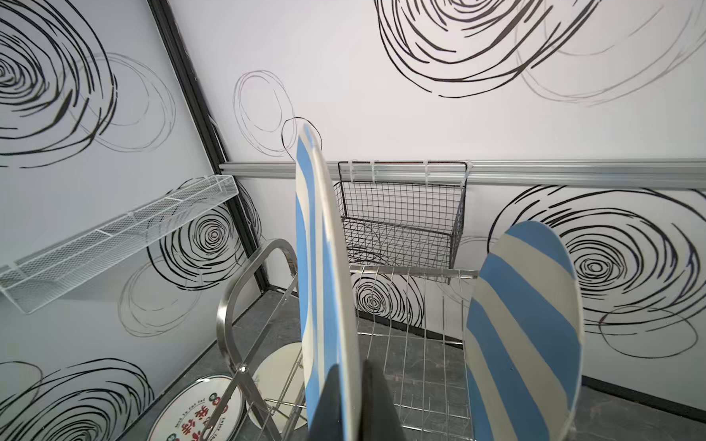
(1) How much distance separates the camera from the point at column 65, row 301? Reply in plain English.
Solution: Roughly 53.9 cm from the viewpoint.
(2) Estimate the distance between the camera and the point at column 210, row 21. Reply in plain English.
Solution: The camera is 61.4 cm from the point at column 210, row 21.
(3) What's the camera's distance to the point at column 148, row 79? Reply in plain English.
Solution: The camera is 63.3 cm from the point at column 148, row 79.
